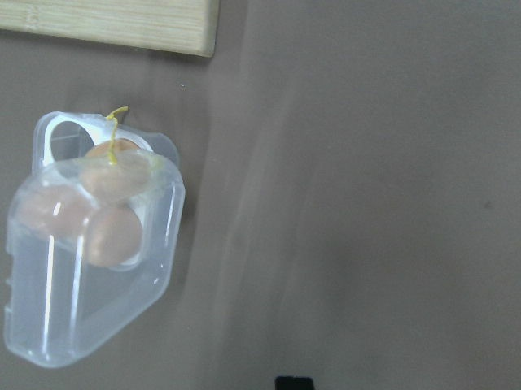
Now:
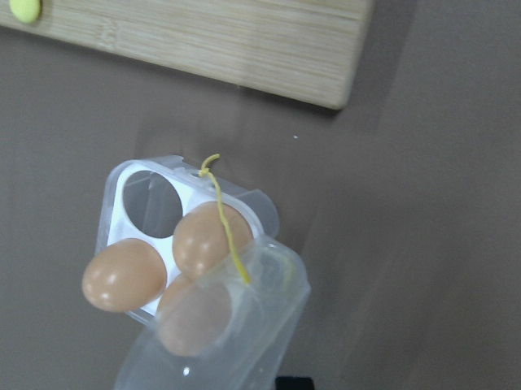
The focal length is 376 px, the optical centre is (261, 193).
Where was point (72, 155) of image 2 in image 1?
[16, 126]
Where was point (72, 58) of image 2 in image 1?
[10, 44]
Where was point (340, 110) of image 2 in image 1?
[210, 58]
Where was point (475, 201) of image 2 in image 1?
[315, 118]
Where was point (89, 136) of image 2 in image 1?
[29, 107]
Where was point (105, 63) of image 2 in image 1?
[36, 45]
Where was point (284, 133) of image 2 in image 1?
[174, 83]
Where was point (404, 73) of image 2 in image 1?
[252, 23]
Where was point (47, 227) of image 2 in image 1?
[1, 194]
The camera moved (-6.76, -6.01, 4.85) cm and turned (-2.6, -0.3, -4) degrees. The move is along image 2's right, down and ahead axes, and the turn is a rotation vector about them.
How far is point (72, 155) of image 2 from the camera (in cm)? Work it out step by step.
Same point in image 1: (16, 126)
Lens distortion: small
With the camera's turn undone = (16, 126) rotated by (2.6, 0.3, 4) degrees = (22, 91)
Disparity in y = 91 - 155 = -64 px
Pixels from centre = 91 - 193 = -102 px
Depth = (focal length * move down - pixels from centre * move ahead) / disparity = (376 * (-6.01) - (-102) * 4.85) / (-64) = (-2259.76 - (-494.7)) / (-64) = -1765.06 / (-64) = 27.6 cm
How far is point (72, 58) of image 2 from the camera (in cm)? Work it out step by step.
Same point in image 1: (10, 44)
Lens distortion: small
With the camera's turn undone = (10, 44) rotated by (2.6, 0.3, 4) degrees = (20, 7)
Disparity in x = 20 - 72 = -52 px
Pixels from centre = 20 - 261 = -241 px
Depth = (focal length * move right - pixels from centre * move ahead) / disparity = (376 * (-6.76) - (-241) * 4.85) / (-52) = (-2541.76 - (-1168.85)) / (-52) = -1372.91 / (-52) = 26.4 cm
